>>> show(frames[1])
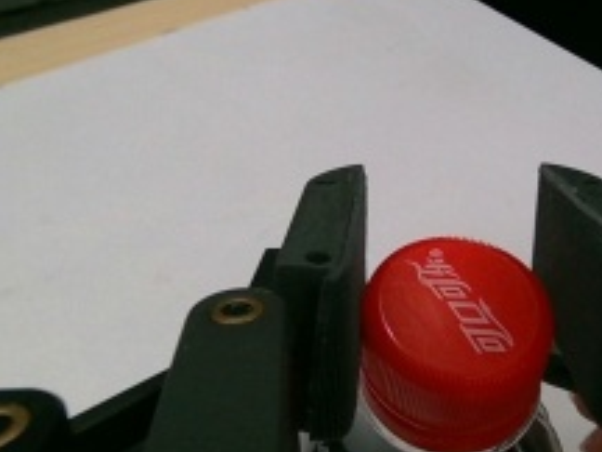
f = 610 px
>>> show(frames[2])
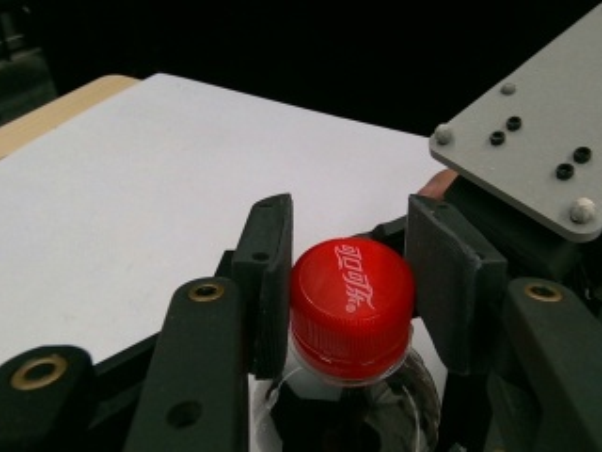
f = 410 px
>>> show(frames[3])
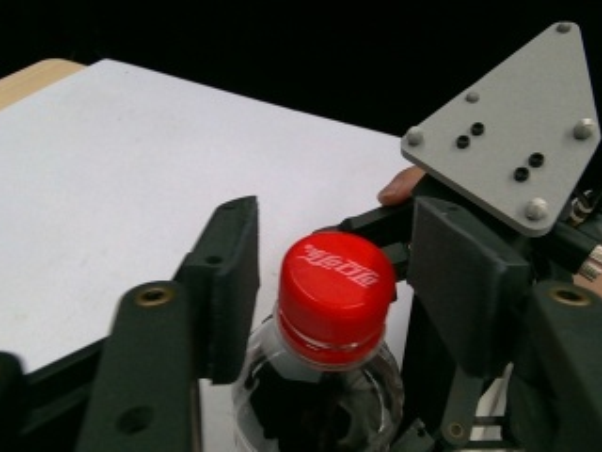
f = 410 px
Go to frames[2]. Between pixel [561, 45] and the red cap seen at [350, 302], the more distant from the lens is pixel [561, 45].
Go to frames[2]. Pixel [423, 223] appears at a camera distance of 9.9 centimeters.
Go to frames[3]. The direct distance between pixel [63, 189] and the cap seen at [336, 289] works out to 38.9 centimeters.
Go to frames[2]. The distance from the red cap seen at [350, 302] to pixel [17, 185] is 45.0 centimeters.
